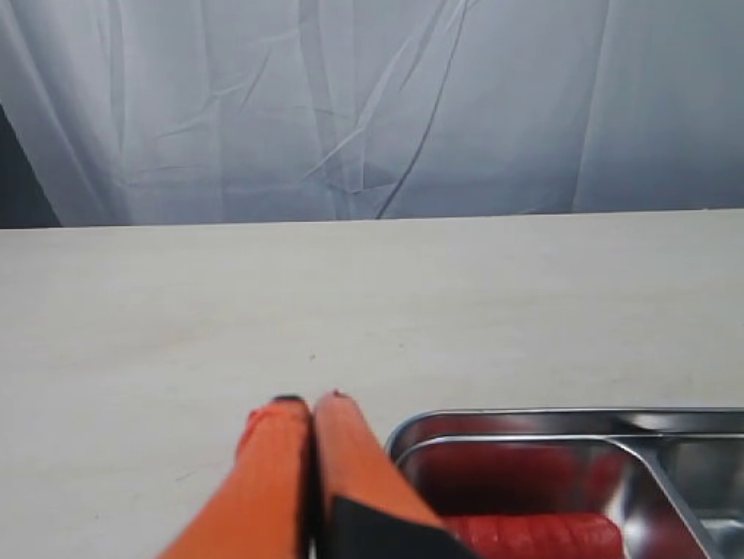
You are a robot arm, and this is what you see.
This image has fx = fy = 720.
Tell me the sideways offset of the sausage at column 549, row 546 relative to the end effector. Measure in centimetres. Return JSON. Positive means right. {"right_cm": 10.7}
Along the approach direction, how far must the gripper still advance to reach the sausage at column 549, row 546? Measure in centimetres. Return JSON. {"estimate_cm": 15.4}
